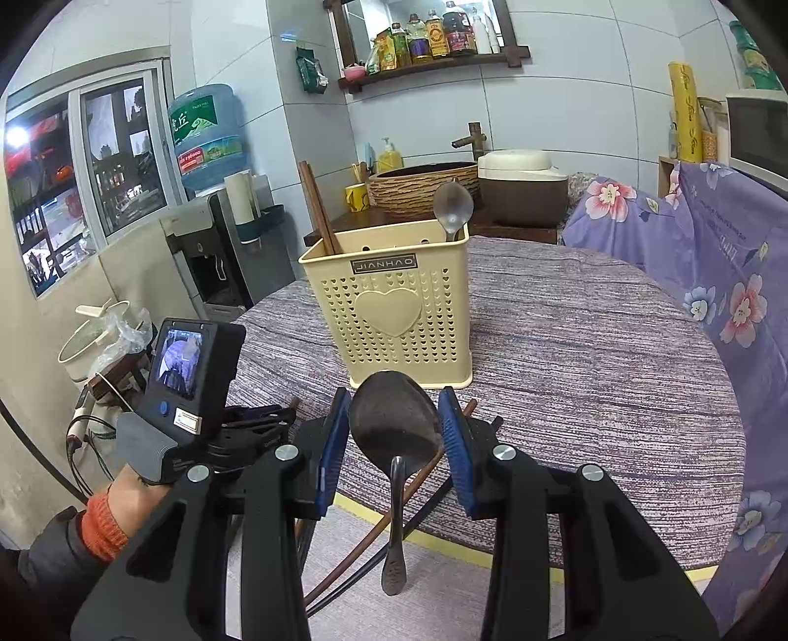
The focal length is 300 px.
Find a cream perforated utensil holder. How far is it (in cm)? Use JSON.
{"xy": [394, 306], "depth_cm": 25.5}
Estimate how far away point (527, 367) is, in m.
0.30
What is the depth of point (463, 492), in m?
0.07
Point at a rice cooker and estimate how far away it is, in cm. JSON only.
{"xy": [522, 188], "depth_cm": 61.0}
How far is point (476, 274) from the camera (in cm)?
49.8
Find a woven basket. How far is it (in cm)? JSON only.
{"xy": [424, 188], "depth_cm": 77.4}
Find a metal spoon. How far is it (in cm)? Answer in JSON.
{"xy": [394, 543], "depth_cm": 9.1}
